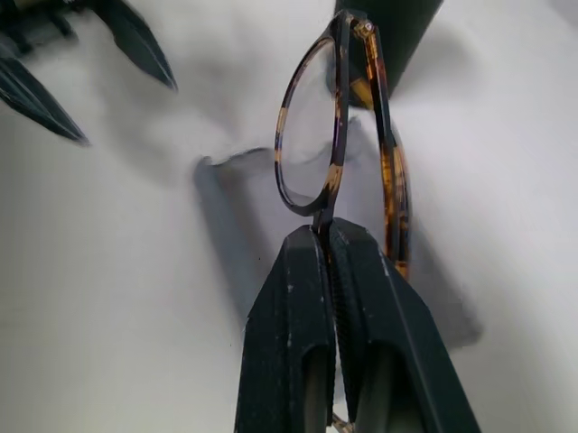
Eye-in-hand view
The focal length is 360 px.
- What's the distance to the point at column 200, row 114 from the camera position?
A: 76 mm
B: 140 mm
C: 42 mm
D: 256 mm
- D
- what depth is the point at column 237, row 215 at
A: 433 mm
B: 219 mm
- B
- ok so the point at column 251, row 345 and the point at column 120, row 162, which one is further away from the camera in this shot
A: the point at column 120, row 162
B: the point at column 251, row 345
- A
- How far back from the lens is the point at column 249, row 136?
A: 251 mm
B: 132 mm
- A
